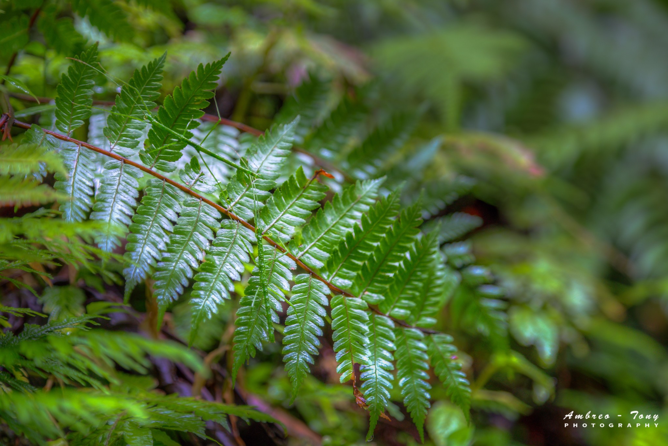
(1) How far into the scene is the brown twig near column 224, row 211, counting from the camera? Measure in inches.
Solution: 14 in.
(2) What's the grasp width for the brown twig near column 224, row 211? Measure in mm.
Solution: 4 mm.
